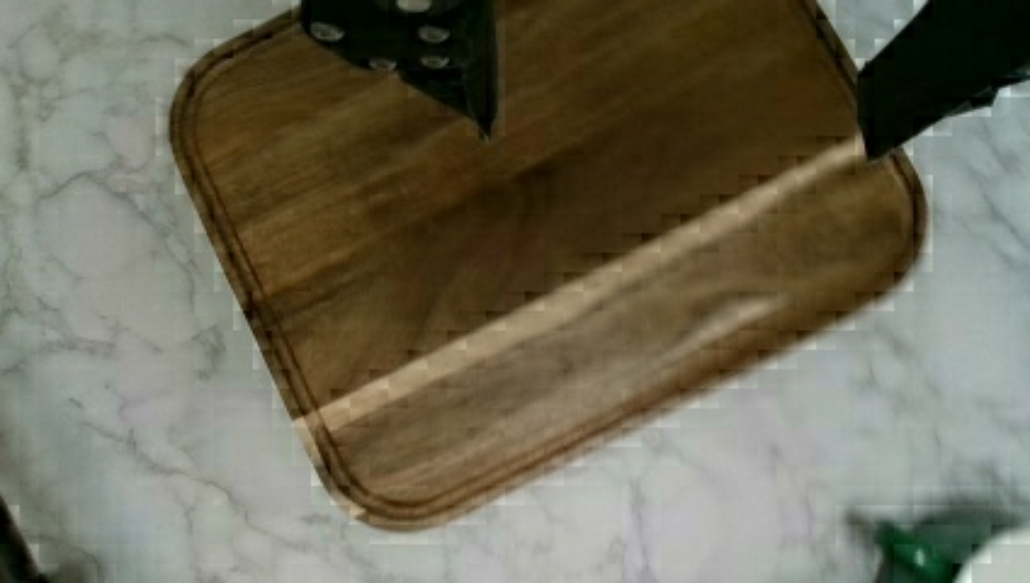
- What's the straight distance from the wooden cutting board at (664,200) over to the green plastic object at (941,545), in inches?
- 9.5 inches.
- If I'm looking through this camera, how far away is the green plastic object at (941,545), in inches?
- 15.9 inches.
